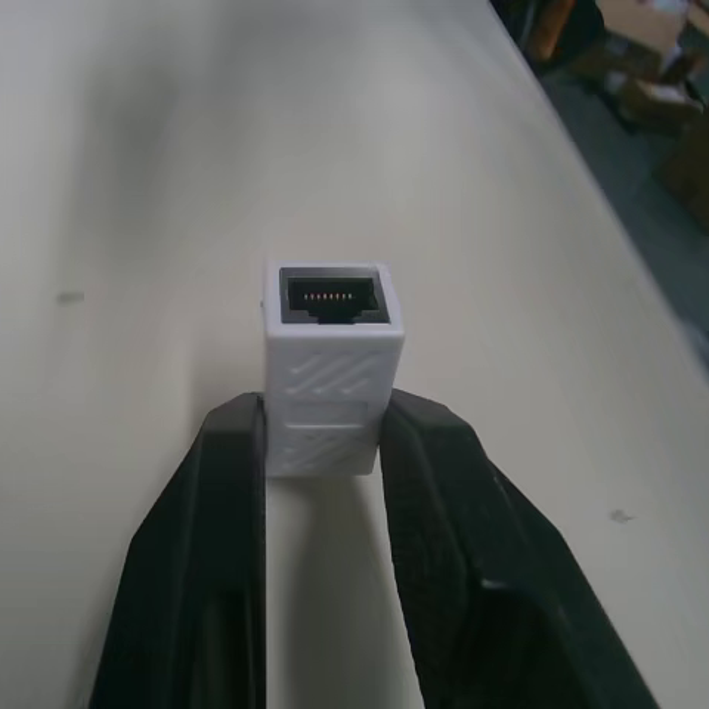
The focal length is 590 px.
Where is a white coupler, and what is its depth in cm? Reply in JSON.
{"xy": [325, 362], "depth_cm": 8.5}
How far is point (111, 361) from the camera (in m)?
0.126
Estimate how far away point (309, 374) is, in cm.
8.7
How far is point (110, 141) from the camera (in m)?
0.176
